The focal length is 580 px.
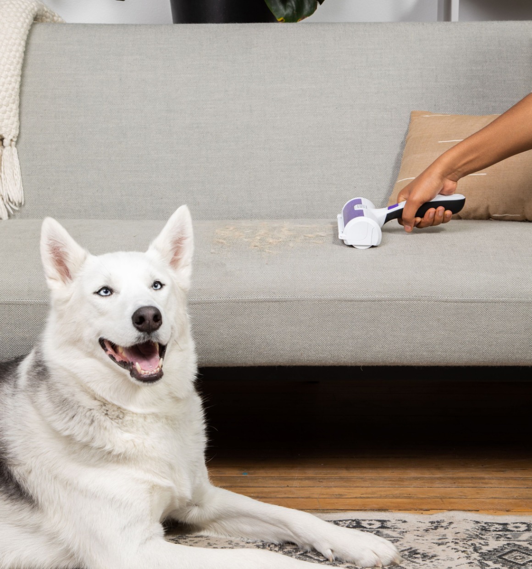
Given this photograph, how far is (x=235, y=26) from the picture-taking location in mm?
2670

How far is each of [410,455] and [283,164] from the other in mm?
1303

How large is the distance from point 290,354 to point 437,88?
1.54 metres

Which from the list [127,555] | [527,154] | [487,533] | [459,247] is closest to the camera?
[127,555]

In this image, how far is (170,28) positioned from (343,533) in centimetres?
224

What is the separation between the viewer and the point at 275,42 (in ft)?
8.61

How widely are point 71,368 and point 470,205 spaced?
5.05 ft

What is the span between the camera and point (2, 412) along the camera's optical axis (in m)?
1.42

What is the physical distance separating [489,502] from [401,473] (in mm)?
284

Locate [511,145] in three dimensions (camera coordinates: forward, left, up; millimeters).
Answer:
(1861, -781, 443)

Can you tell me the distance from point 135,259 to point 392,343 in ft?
2.48

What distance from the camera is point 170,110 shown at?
2561 mm

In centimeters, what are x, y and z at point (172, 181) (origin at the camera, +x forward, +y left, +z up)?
(253, 40, 44)

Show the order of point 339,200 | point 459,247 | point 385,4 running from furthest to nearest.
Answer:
point 385,4 → point 339,200 → point 459,247

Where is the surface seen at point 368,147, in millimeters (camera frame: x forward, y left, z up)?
(2545, -444, 594)

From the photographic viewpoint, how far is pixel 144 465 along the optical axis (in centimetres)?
134

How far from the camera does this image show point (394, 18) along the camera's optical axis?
380cm

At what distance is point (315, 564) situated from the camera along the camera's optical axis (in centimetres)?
129

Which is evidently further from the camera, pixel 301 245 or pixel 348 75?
pixel 348 75

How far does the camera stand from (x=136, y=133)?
8.36ft

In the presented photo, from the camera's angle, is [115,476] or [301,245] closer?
[115,476]

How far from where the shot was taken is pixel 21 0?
2615 millimetres
